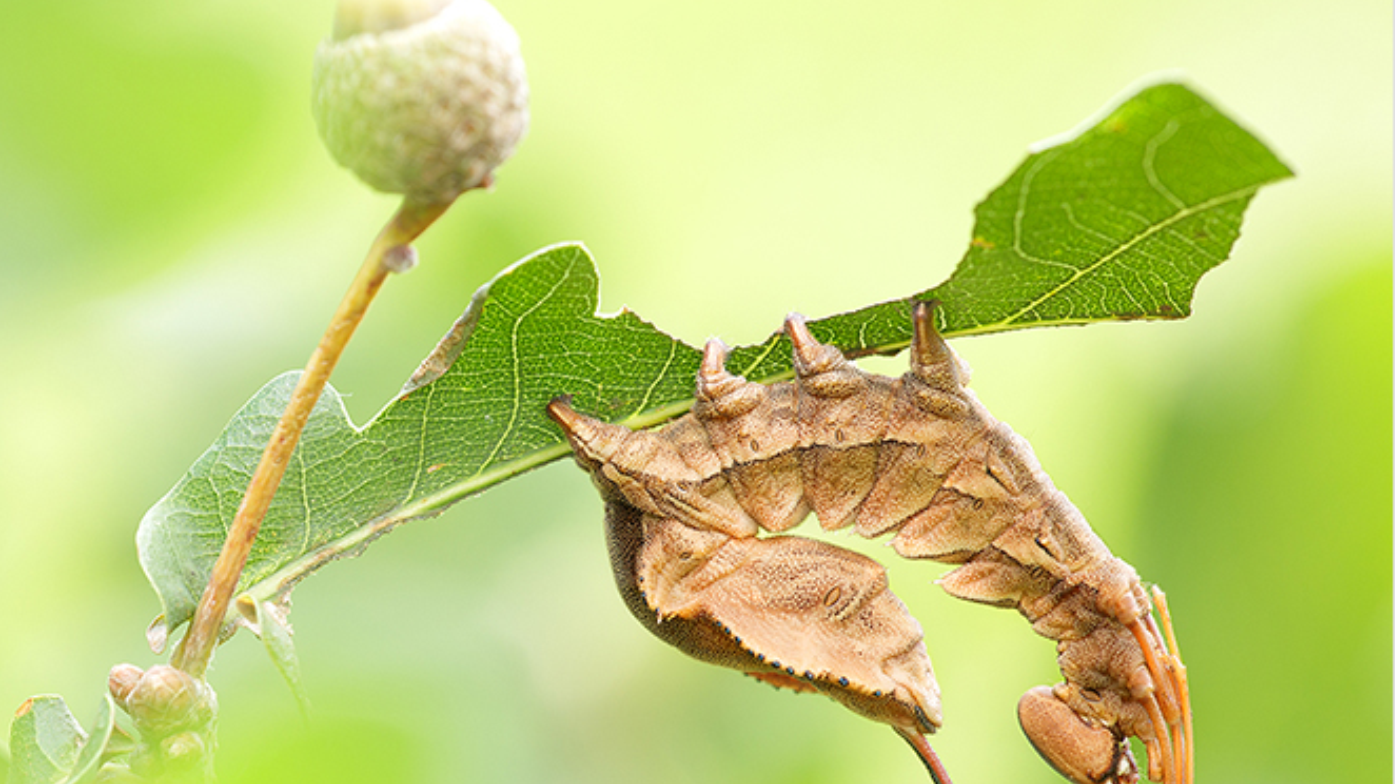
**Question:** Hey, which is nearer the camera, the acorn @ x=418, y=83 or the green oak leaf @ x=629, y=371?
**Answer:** the acorn

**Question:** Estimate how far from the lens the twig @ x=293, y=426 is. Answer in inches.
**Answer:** Estimated at 4.1 in.

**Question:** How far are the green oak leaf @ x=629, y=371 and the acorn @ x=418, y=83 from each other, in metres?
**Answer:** About 0.043 m apart.

